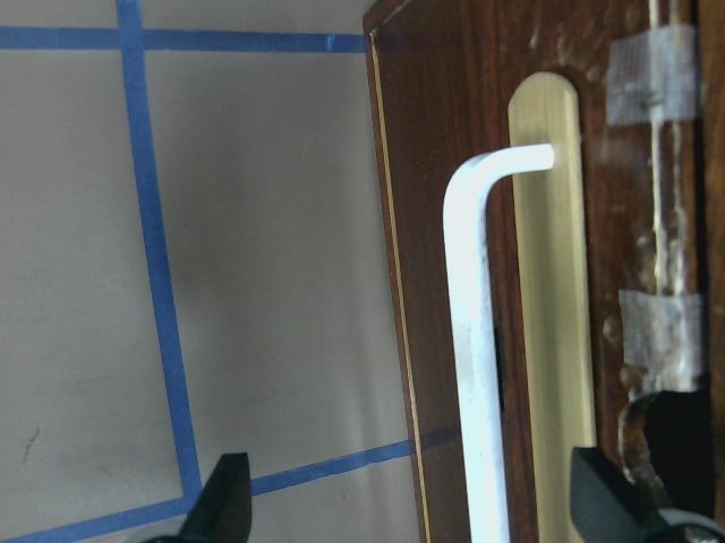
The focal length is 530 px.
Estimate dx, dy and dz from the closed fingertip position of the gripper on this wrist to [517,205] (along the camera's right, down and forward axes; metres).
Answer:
(0.038, -0.080, 0.013)

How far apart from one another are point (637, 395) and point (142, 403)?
0.233m

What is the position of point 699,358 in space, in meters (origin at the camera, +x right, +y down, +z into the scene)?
(0.081, 0.021, 0.127)

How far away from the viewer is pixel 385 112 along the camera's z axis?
28.5 cm

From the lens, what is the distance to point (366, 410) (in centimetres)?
31.6

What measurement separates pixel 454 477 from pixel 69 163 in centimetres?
25.0

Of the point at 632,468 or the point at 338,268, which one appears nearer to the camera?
the point at 632,468

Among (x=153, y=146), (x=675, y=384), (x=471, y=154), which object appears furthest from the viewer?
(x=153, y=146)

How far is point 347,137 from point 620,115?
18.4cm

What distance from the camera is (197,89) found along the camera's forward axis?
26.8 cm

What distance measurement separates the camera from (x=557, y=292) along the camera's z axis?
6.32 inches

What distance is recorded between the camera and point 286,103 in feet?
0.931

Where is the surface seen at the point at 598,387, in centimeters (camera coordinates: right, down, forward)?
(6.9, 3.4, 15.5)

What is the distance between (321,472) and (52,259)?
185mm

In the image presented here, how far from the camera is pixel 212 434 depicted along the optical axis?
28.7cm

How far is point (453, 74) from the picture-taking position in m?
0.213

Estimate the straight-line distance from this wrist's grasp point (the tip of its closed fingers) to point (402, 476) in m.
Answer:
0.183

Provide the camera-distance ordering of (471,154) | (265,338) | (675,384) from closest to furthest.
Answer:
(675,384), (471,154), (265,338)

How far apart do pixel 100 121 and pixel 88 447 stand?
0.536 ft

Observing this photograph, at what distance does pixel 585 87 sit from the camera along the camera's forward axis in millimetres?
143

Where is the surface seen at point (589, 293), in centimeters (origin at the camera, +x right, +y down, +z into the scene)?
(6.5, 0.6, 15.3)

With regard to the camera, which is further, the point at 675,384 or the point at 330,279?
the point at 330,279

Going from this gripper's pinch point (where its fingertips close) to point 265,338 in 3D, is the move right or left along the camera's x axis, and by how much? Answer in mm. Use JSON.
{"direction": "left", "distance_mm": 68}

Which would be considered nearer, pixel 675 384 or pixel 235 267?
pixel 675 384

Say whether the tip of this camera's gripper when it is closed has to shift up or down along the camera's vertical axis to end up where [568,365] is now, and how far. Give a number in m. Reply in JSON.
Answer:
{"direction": "up", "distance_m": 0.029}

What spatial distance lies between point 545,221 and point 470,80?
7.2 centimetres

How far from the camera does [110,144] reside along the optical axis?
257 millimetres
